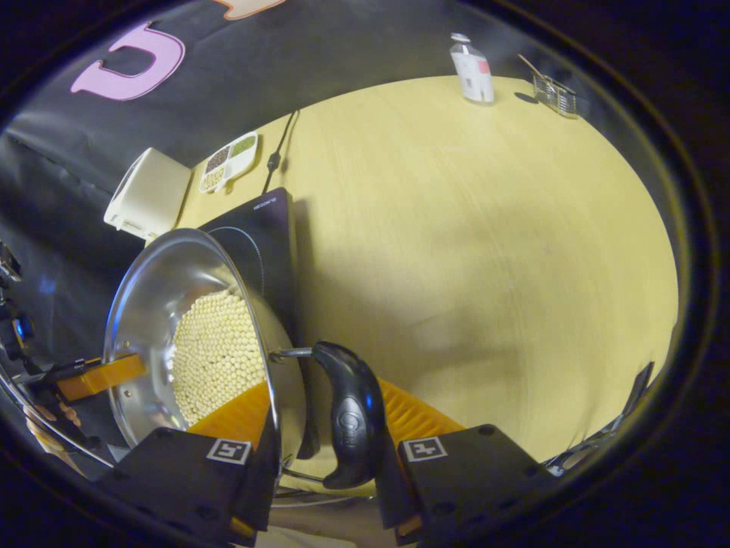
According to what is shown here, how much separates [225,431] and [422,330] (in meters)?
0.200

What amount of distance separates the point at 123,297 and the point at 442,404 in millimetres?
361

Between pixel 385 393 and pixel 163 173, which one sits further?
pixel 163 173

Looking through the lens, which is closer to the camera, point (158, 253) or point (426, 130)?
point (158, 253)

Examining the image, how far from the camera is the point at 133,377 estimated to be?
0.153m

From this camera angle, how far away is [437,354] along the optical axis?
8.67 inches

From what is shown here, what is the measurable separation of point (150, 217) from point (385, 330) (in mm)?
521

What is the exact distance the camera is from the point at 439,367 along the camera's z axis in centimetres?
21.5

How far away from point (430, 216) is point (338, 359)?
226mm

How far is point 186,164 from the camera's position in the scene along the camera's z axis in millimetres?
460

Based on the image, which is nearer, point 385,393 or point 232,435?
point 232,435

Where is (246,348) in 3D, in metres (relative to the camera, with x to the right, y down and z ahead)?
(-0.091, 0.067, 0.167)

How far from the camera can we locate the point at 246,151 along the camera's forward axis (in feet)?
1.306

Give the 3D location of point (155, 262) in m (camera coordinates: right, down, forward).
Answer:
(-0.196, -0.015, 0.168)

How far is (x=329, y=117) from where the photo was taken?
38.9 centimetres

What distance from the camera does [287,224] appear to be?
0.253 m

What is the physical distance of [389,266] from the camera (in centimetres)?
26.4

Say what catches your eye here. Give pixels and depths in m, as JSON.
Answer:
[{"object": "pot", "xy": [161, 281], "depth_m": 0.181}, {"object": "cooktop", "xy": [268, 228], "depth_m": 0.258}]
